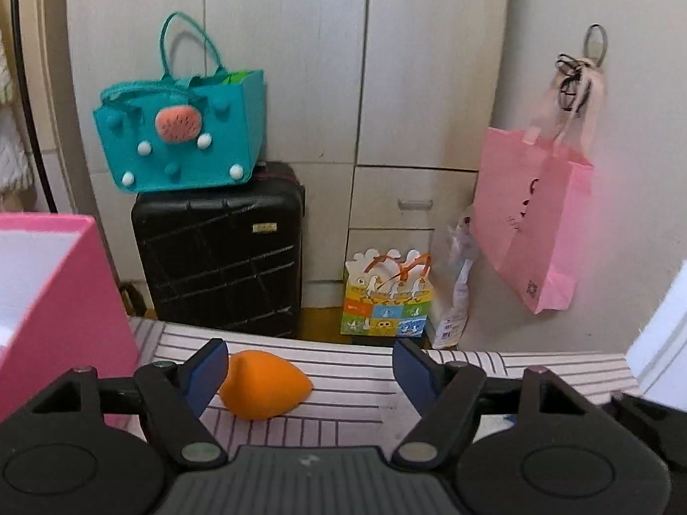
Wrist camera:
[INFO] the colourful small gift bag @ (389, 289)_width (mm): 245
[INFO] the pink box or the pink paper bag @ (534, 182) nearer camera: pink box
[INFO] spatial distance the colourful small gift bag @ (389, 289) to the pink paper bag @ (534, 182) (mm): 501
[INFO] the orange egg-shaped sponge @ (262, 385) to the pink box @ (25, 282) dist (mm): 171
